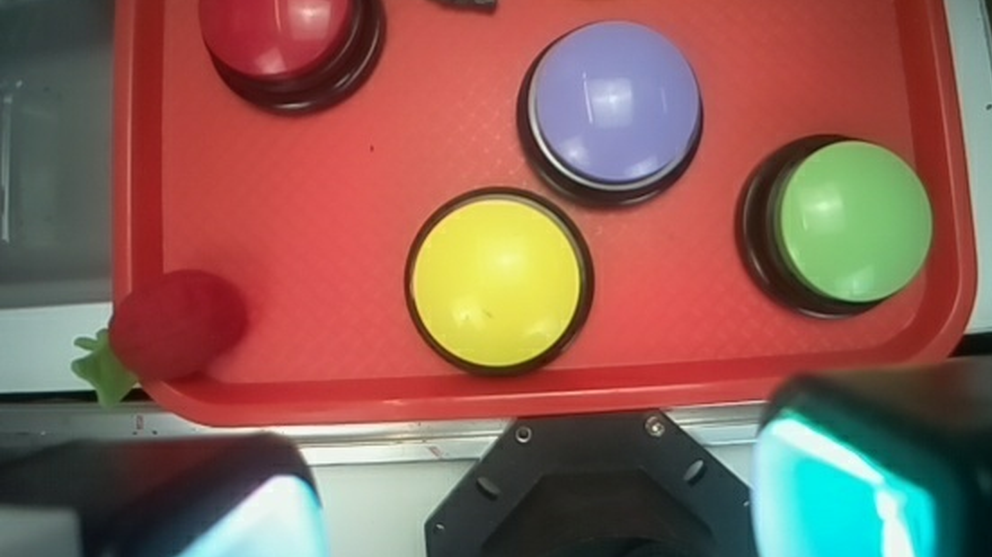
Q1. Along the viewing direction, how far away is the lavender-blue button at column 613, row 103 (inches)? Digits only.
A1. 10.5

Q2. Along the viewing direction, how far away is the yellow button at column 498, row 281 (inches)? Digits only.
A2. 10.4

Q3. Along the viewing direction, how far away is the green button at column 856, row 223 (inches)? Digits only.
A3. 10.2

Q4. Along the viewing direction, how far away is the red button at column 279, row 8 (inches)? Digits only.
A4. 10.7

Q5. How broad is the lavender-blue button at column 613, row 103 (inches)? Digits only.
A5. 3.1

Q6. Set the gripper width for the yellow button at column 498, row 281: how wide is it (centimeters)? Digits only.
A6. 8.4

